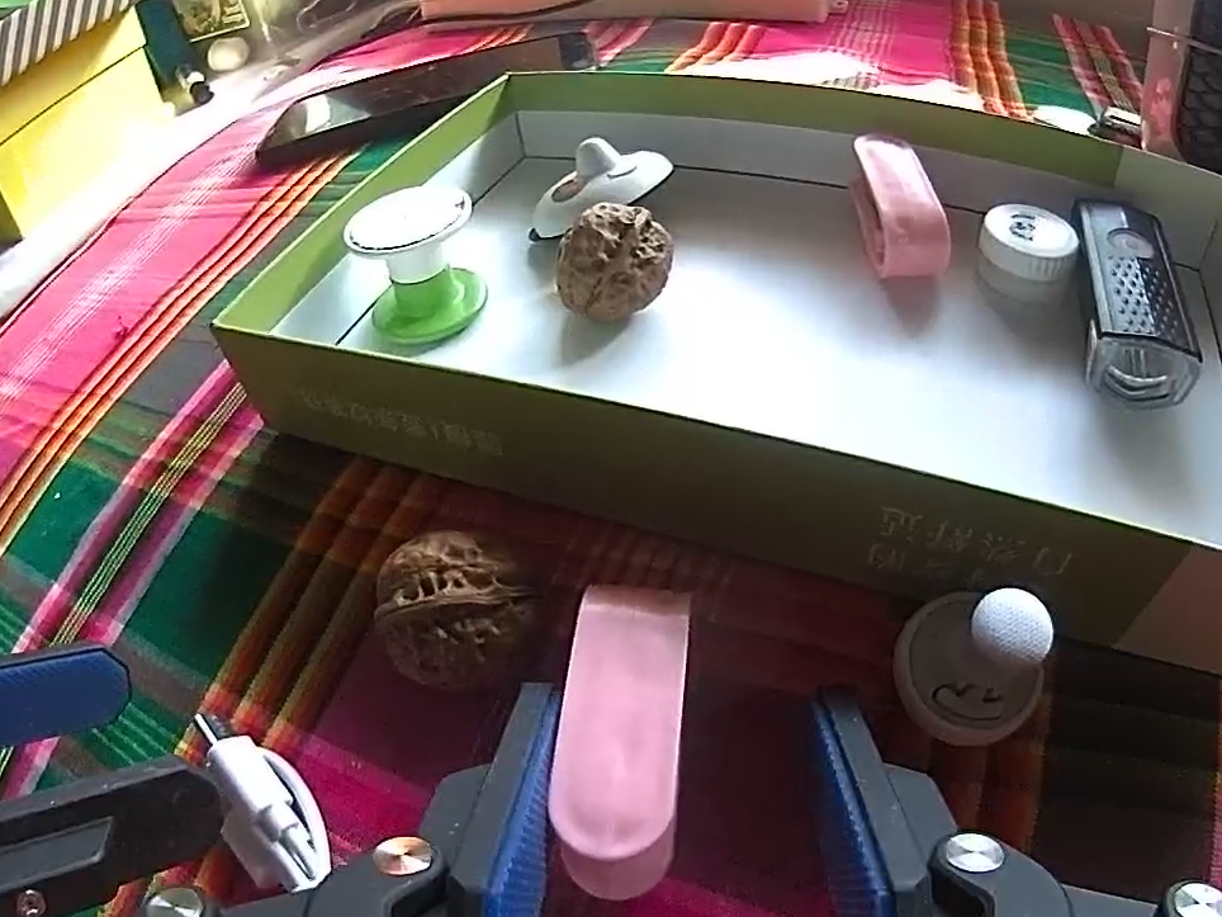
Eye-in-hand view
Now find how far the walnut at (616, 251) is from the pink clip at (630, 646). Reply in plain English. They're about 10.3 centimeters apart.
The walnut at (616, 251) width? Reply in plain English. Close to 2.8 centimeters.
How much is the width of the pink clip at (630, 646)? Reply in plain English. roughly 1.8 centimeters
i need the depth for the walnut at (616, 251)
Reply in plain English. 18.0 centimeters, roughly.
I want to know how far the pink clip at (630, 646) is from the camera. Reply in plain English. I'd estimate 11.8 centimeters.
